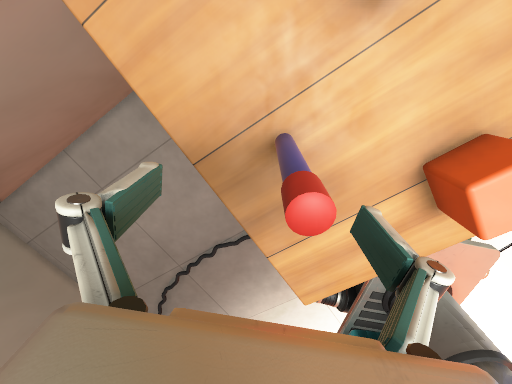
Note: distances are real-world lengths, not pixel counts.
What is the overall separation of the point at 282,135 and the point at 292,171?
0.093 metres

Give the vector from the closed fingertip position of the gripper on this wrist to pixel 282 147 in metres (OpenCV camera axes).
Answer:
(0.016, -0.039, 0.007)

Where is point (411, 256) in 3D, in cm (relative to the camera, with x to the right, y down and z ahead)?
(8.3, 3.5, 12.6)

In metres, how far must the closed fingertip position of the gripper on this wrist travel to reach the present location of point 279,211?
0.088

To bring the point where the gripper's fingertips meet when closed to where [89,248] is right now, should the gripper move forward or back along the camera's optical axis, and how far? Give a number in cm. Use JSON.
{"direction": "back", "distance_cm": 8.3}

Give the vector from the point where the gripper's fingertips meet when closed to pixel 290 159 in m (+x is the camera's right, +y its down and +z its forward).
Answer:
(0.018, -0.026, -0.026)

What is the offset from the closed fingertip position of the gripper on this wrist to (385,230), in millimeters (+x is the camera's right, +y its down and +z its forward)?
(75, 18, -30)

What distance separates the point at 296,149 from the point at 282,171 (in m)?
0.034

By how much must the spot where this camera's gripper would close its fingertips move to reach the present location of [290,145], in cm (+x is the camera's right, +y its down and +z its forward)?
(2.2, -4.0, 0.4)

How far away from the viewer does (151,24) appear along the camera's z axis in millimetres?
187

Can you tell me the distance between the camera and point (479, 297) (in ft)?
4.764

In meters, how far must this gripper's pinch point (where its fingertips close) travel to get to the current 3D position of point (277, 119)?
0.085

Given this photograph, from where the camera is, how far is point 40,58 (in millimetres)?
460

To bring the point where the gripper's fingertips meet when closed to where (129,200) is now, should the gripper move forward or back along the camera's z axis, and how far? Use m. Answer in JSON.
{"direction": "back", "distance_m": 0.047}

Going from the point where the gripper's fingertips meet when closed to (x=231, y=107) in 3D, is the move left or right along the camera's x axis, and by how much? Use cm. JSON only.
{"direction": "left", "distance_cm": 2.6}

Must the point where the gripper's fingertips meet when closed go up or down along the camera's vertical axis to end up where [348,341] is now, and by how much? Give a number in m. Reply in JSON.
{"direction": "down", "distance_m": 0.032}

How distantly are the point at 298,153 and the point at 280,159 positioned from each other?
0.042 ft

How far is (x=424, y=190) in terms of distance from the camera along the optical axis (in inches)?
9.50

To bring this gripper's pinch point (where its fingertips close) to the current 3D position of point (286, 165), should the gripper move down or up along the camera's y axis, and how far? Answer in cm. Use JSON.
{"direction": "up", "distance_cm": 2.1}

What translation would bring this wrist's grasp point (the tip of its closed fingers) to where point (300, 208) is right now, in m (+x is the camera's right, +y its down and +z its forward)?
(0.014, 0.002, -0.075)
